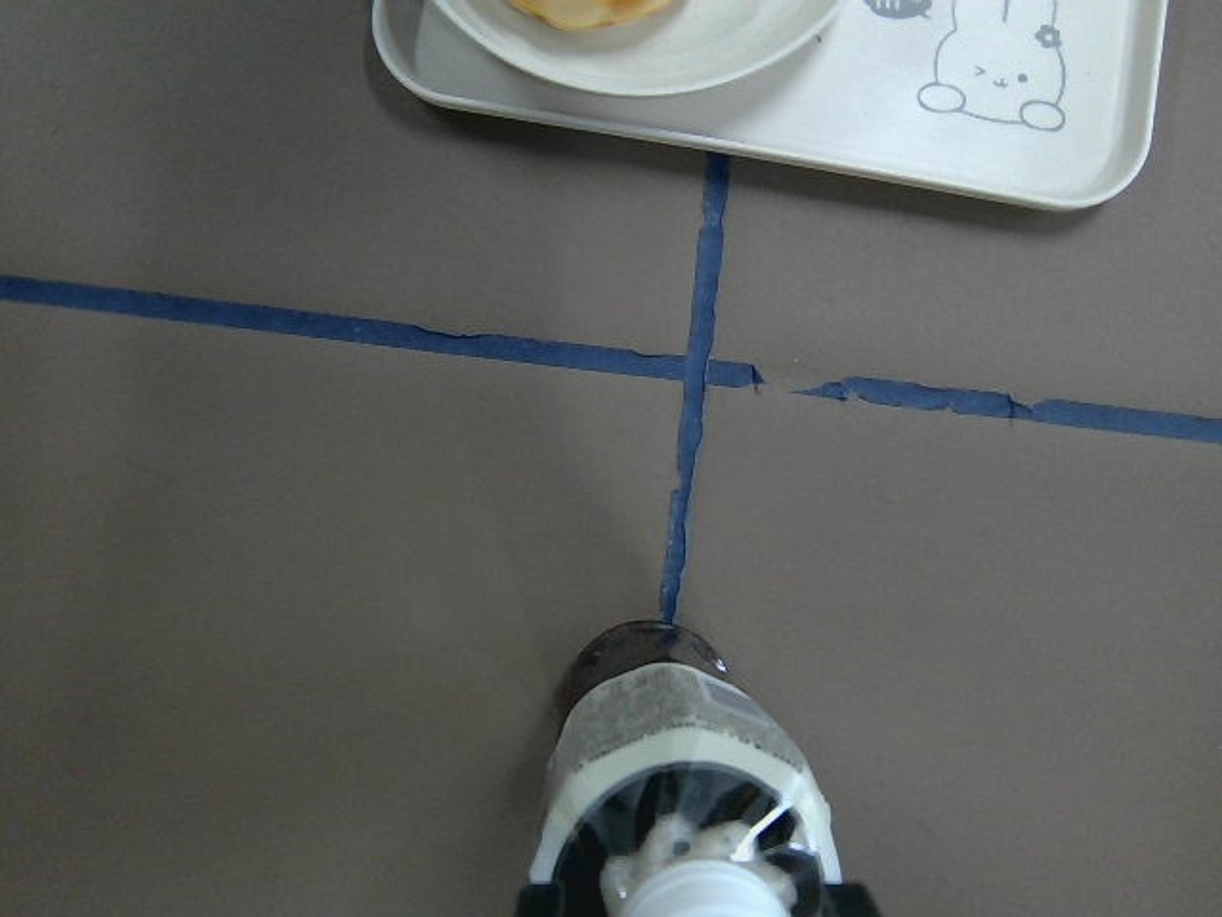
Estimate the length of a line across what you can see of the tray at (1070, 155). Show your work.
Actual size ≈ 28.6 cm
Edges: (436, 105), (1154, 105)
Size in the image = 1154 − 436 = 718 px
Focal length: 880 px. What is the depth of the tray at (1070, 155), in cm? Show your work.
Depth = focal length × actual size ÷ size in the image = 880 × 28.6 ÷ 718 = 35.1 cm
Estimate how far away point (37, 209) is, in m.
0.350
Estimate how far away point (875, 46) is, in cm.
35.8
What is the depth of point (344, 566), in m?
0.344
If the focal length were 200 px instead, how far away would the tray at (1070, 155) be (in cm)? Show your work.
Depth = focal length × actual size ÷ size in the image = 200 × 28.6 ÷ 718 = 8.0 cm
